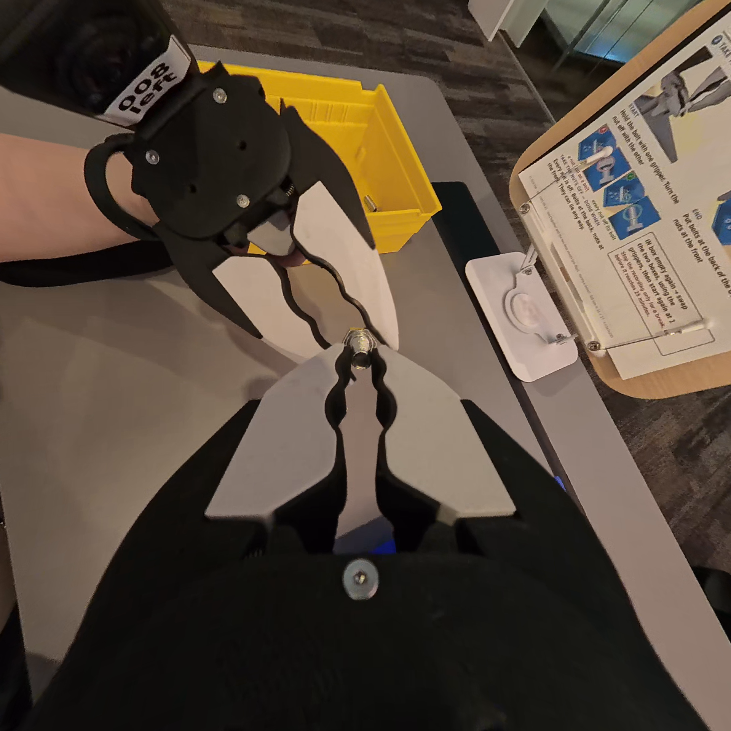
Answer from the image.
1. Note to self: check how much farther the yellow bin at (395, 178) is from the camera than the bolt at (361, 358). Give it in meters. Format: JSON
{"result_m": 0.305}
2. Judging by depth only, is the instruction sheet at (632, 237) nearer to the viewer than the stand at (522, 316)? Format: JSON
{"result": true}
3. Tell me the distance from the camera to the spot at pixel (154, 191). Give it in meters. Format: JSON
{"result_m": 0.141}
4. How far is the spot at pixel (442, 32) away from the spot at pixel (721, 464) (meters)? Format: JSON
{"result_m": 3.382}
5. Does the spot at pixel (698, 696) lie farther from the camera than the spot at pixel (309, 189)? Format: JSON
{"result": true}
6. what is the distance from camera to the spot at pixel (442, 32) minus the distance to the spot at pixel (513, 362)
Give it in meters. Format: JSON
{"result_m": 1.755}
